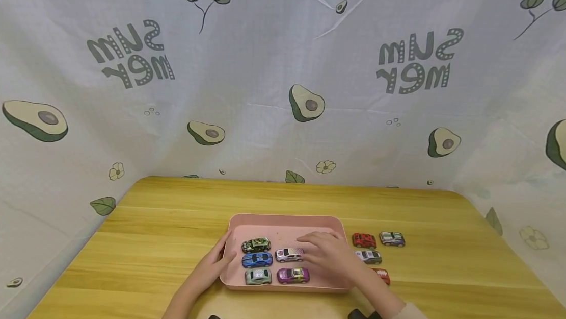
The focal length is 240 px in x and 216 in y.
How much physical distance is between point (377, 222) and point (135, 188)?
2.231ft

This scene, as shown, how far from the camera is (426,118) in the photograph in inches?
23.09

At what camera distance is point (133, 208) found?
610mm

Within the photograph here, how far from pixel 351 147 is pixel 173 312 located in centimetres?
55.3

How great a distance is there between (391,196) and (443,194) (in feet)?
0.516

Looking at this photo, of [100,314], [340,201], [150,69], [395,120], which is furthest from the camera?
[340,201]

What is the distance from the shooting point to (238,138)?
641mm

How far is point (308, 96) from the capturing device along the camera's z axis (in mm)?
549

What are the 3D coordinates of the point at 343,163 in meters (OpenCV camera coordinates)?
(0.172, 0.013, 0.690)

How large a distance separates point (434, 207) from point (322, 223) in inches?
12.95

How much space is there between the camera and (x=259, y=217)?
0.591m

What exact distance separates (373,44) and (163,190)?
0.664 metres

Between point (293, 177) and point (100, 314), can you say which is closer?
point (100, 314)

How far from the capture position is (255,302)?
0.441 m

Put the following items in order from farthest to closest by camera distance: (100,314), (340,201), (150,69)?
1. (340,201)
2. (150,69)
3. (100,314)

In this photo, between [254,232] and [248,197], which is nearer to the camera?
[254,232]

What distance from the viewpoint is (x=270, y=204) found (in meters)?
0.650

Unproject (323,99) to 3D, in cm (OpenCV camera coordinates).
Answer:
(9.4, -15.4, 55.9)

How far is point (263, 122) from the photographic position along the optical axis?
604 mm

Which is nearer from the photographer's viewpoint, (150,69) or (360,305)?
(360,305)

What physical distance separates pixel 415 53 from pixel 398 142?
23.3 cm

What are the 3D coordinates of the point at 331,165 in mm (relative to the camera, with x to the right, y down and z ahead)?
(139, 19, 692)

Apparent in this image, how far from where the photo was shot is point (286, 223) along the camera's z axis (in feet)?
1.934
